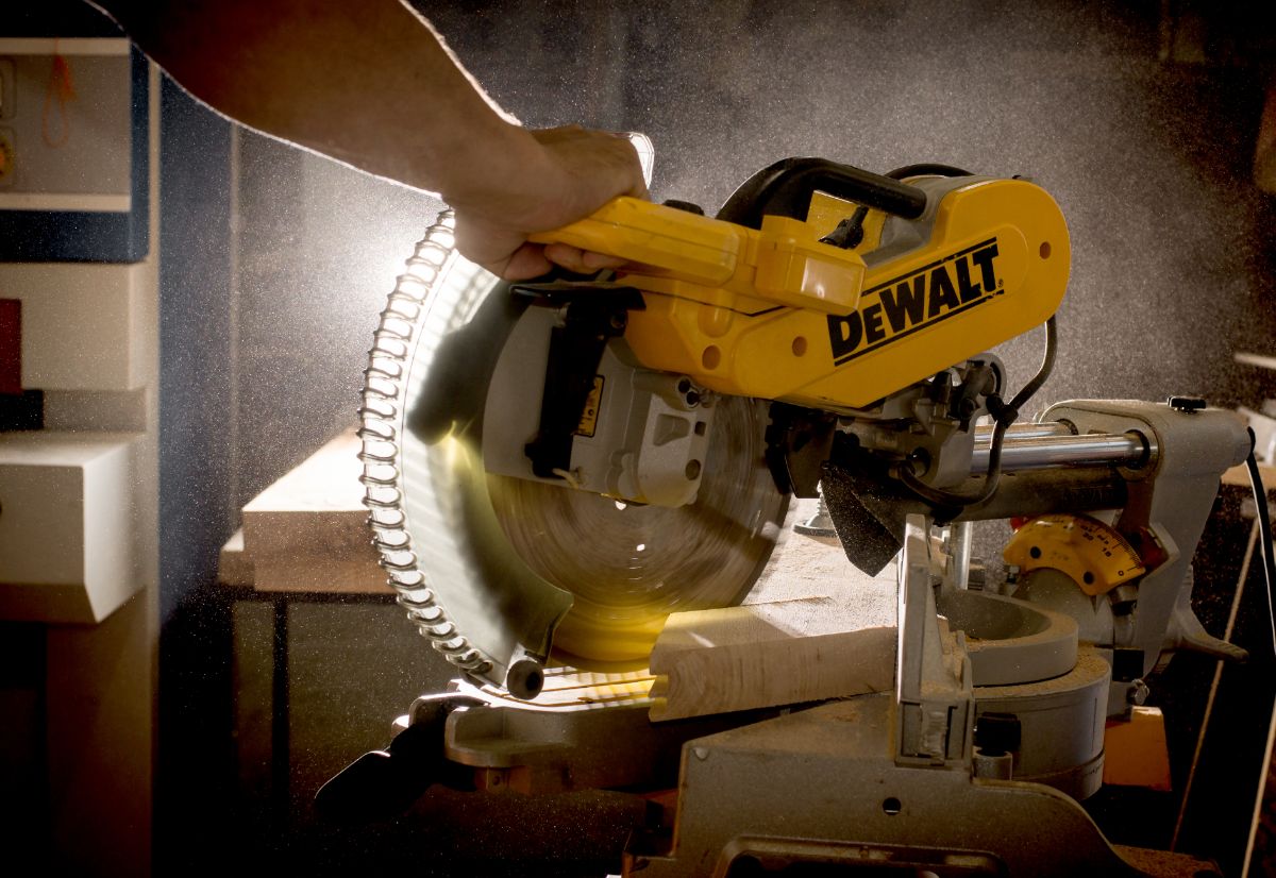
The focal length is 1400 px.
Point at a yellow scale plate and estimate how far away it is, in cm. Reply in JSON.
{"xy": [1076, 552], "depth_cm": 131.7}
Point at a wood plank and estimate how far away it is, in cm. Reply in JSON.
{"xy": [766, 659], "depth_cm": 103.7}
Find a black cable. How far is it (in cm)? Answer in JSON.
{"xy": [996, 442], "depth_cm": 122.2}
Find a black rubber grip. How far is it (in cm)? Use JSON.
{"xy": [811, 179], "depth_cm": 103.4}
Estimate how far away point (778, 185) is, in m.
1.030
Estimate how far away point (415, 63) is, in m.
0.849
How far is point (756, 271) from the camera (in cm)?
101.0
